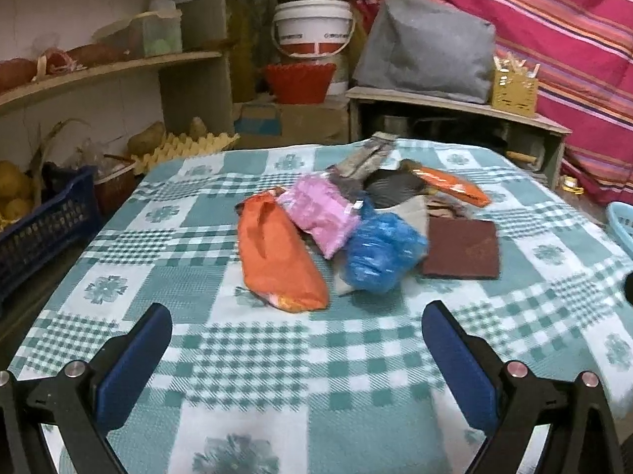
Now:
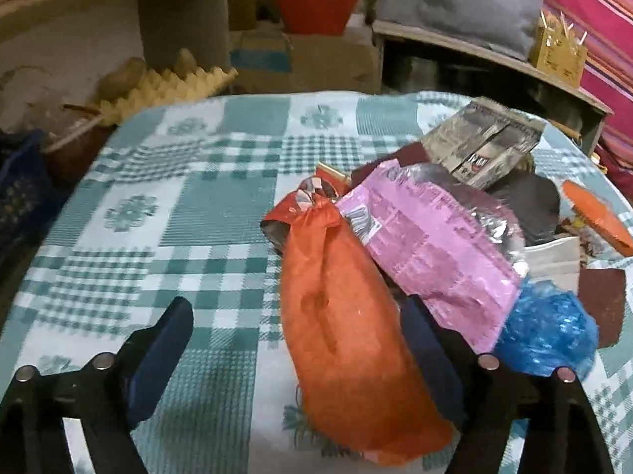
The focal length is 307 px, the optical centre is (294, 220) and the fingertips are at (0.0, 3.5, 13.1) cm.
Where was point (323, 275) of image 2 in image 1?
[261, 225]
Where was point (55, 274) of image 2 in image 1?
[111, 242]
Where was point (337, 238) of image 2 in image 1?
[273, 211]
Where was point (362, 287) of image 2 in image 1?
[282, 231]
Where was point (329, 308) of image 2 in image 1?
[263, 240]
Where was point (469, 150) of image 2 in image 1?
[360, 162]
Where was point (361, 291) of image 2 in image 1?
[282, 232]
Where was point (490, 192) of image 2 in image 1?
[368, 182]
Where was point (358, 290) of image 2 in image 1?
[280, 232]
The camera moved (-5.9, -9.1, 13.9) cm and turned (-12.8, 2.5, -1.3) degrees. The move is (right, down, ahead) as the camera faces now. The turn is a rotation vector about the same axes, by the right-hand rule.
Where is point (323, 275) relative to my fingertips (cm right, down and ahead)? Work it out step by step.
Same point in image 1: (261, 225)
Lens distortion: small
Corrected for the turn = (261, 225) rotated by (12.8, -2.5, 1.3) degrees = (247, 154)
Shift in y = 154 - 275 = -121 px
Pixels from centre = 154 - 220 = -66 px
Depth = (focal length · move down - pixels from centre · move ahead) / shift = (307 · (-9.1) - (-66) · 13.9) / (-121) = (-2793.7 - (-917.4)) / (-121) = -1876.3 / (-121) = 15.5 cm
Right of the camera = (x - centre x) · depth / focal length = (323 - 294) · 15.5 / 307 = 1.5 cm
Down from the camera = (y - centre y) · depth / focal length = (275 - 220) · 15.5 / 307 = 2.8 cm
Offset = (right, down, depth) - fingertips = (1.5, 2.8, 15.5) - (0.0, 3.5, 13.1) = (1.5, -0.7, 2.4) cm
If I closed now, would that point be between the fingertips? no
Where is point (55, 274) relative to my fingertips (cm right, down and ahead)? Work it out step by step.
Same point in image 1: (111, 242)
Lens distortion: too large to triangulate
Estimated depth ≈ 17.5 cm
Right of the camera ≈ -18.0 cm
Down from the camera ≈ 4.1 cm
Offset = (right, down, depth) - fingertips = (-18.0, 4.1, 17.5) - (0.0, 3.5, 13.1) = (-18.0, 0.6, 4.4) cm
If I closed now, would that point be between the fingertips? no
